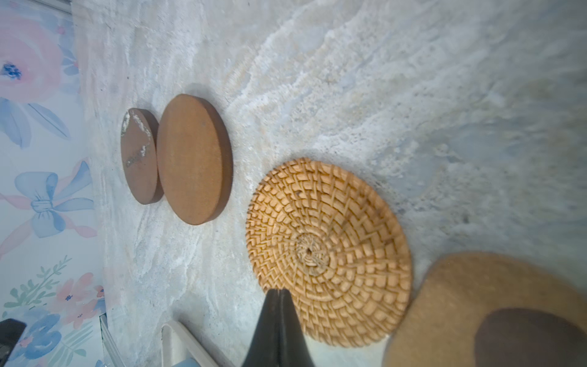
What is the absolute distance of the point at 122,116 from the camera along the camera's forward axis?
0.968ft

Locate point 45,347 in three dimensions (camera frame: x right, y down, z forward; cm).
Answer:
(-58.1, 38.4, 51.1)

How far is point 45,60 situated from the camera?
0.42 meters

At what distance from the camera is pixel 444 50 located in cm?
8.1

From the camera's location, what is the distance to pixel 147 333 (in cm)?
35.1

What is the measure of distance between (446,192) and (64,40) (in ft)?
2.25

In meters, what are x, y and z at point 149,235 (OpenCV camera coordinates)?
(-0.179, 0.068, 0.288)

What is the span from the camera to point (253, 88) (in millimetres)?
143

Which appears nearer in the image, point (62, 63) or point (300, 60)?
point (300, 60)

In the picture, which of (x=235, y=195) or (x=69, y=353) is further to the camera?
(x=69, y=353)

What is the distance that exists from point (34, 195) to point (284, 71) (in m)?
0.62

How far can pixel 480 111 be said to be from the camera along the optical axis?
0.08 metres

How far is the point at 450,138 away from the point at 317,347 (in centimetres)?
13.9

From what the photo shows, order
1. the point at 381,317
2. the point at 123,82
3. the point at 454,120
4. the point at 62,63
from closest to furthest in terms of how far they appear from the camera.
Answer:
the point at 454,120 < the point at 381,317 < the point at 123,82 < the point at 62,63

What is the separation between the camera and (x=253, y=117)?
0.480 ft

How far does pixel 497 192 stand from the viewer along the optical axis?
0.08 metres
